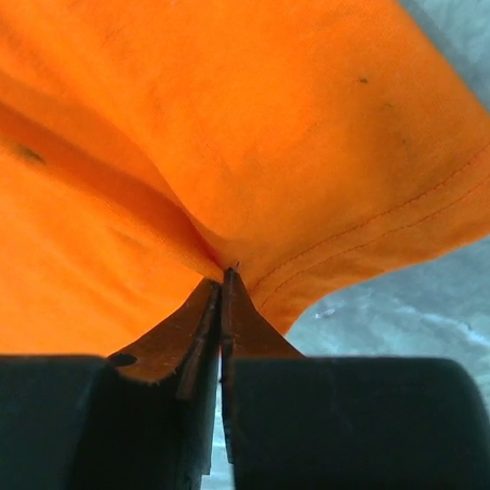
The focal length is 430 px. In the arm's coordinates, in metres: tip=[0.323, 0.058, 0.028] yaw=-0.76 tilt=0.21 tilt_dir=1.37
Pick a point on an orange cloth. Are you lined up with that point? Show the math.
Orange cloth: at (107, 137)
Where the gripper would land: (225, 267)
Offset right in the picture ≈ -0.038 m
Offset up in the picture ≈ 0.045 m
Picture right, in the arm's axes = (cos(yaw), sin(yaw)) = (cos(-0.76), sin(-0.76)) = (0.725, -0.689)
Picture up, in the arm's axes = (-sin(yaw), cos(yaw)) = (0.689, 0.725)
Move = offset right × picture right + offset up × picture up = -0.038 × (0.725, -0.689) + 0.045 × (0.689, 0.725) = (0.003, 0.059) m
Goal = tip + move = (0.323, 0.058) + (0.003, 0.059) = (0.326, 0.117) m
Distance to move = √(0.003² + 0.059²) = 0.059 m
Lined up (within 0.02 m)? 0.059 ≥ 0.02, so no
